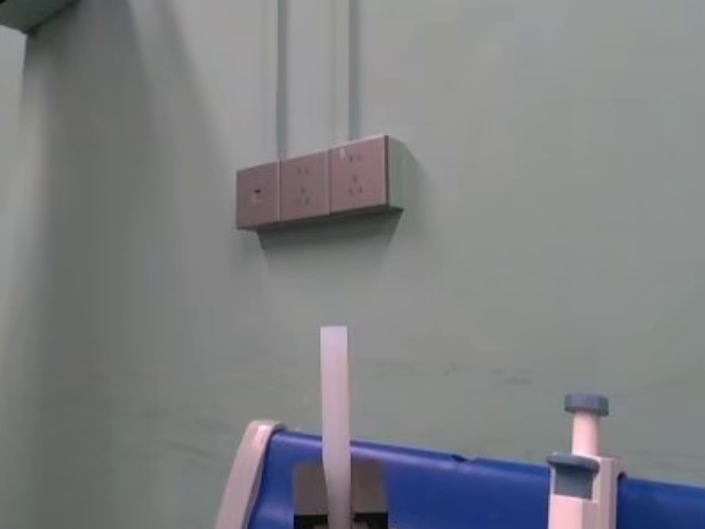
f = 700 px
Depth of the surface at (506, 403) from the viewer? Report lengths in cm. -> ~77 cm
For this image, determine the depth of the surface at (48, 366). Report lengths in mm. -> ~1369 mm
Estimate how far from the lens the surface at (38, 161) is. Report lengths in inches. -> ~58 in
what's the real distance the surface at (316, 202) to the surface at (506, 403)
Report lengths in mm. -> ~342 mm
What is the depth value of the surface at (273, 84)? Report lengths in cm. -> ~103 cm
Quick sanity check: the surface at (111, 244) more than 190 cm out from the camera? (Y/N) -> N
